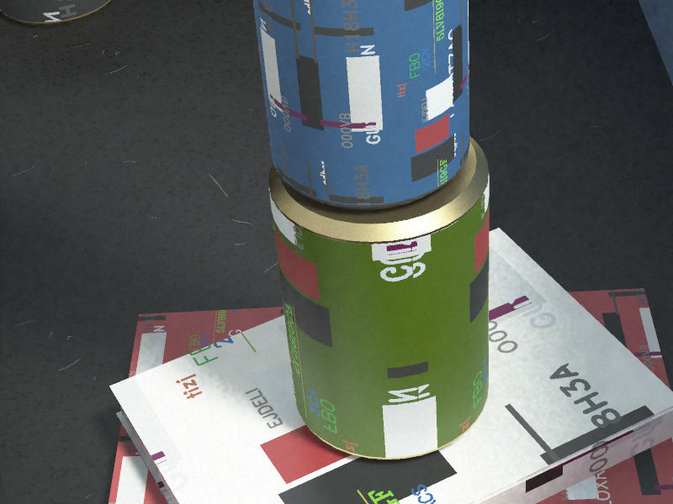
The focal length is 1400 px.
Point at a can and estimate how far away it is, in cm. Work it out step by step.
Location: (388, 314)
Endpoints: (284, 316), (488, 291)
Apparent span = sqrt((488 - 284)**2 + (316 - 291)**2) = 206 px
Actual span ~ 7.2 cm
Depth = focal length * actual span / apparent span = 1400 * 7.2 / 206 = 48.9 cm
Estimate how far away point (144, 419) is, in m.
0.54
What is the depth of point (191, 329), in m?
0.60
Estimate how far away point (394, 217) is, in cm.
44.4
